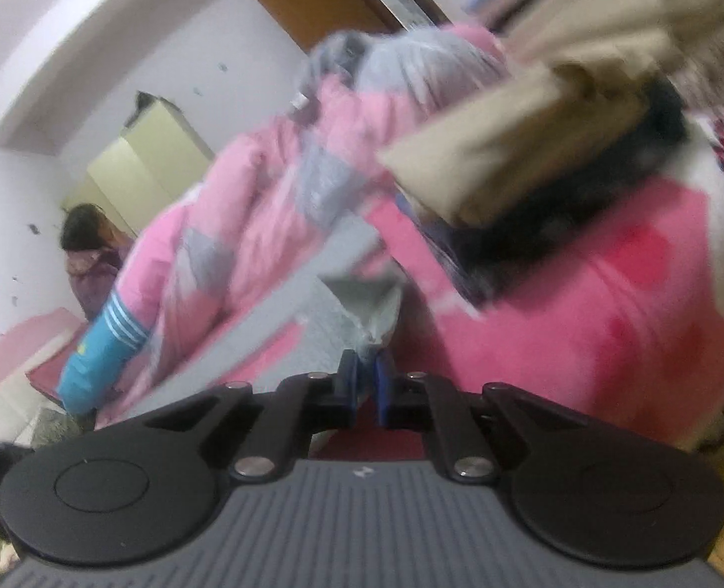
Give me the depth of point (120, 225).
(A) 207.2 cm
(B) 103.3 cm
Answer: (A)
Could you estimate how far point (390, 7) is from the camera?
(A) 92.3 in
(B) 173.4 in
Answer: (A)
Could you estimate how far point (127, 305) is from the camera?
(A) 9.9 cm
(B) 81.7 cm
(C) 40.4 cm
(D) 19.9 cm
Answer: (B)
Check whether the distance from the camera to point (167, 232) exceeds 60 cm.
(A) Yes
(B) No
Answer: (A)
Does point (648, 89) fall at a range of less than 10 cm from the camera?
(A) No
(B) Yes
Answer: (A)
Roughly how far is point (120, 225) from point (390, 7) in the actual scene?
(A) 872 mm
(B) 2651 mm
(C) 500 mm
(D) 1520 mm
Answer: (B)
